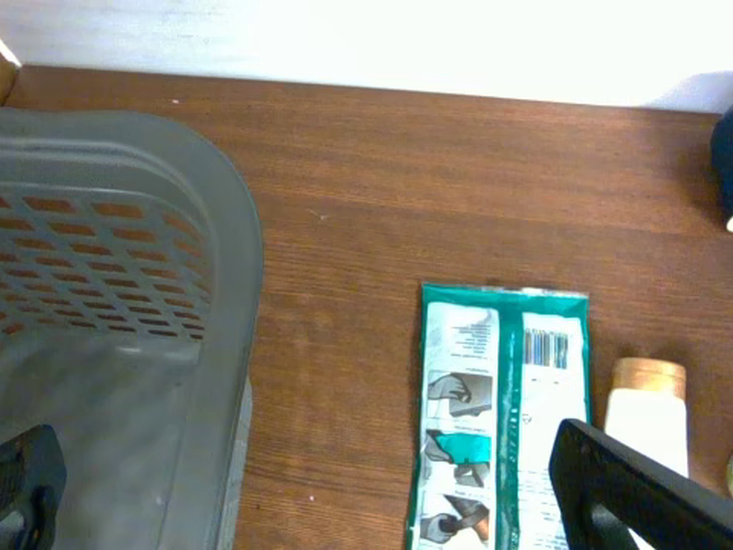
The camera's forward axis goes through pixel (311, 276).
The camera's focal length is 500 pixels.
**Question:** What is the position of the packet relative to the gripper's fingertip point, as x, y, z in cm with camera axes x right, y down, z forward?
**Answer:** [16.6, 2.0, 32.8]

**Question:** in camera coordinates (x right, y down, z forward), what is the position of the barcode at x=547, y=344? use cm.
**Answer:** [20.0, 5.8, 41.7]

